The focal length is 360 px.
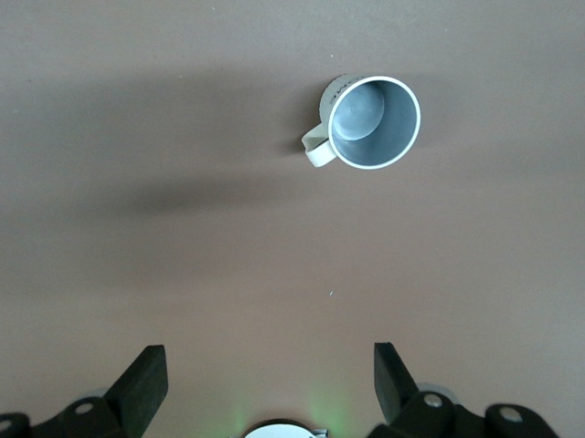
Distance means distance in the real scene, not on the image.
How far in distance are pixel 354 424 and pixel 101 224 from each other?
0.56 metres

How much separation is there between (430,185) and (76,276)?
1.585 feet

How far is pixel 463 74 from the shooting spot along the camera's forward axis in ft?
1.26

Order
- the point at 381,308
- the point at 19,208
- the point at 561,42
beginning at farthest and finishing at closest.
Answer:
the point at 381,308
the point at 19,208
the point at 561,42

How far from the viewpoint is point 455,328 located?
0.55 metres

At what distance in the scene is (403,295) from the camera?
51.7 cm

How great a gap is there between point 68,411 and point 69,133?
14.81 inches

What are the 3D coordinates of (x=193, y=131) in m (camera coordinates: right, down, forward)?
(-0.114, -0.100, 0.398)

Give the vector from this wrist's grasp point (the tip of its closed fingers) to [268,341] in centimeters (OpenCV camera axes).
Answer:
(-3.0, 12.8, 38.3)

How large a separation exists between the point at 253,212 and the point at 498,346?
46.2 centimetres

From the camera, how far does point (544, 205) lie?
0.46 m

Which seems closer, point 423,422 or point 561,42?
point 423,422

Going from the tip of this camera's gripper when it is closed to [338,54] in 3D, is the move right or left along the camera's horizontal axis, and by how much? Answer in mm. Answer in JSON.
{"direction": "right", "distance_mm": 57}

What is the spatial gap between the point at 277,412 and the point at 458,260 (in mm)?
409

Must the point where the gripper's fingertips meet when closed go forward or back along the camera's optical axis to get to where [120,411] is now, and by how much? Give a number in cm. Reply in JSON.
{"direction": "back", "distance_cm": 5.2}

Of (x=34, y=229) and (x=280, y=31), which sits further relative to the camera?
(x=34, y=229)

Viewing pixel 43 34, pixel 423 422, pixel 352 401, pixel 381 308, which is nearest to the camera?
pixel 423 422

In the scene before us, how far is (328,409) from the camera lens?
2.063ft

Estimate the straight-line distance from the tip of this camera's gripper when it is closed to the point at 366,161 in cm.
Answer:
22.8

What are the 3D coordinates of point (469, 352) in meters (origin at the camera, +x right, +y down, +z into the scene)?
(0.288, 0.219, 0.579)

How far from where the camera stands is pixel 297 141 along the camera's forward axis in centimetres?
41.0

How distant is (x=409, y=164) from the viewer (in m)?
0.43

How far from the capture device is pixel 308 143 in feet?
1.28

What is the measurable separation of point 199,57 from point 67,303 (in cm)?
38.7

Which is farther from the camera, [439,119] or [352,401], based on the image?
[352,401]

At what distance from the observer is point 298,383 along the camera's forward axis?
0.59 metres

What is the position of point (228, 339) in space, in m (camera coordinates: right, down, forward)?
(-0.101, 0.184, 0.542)
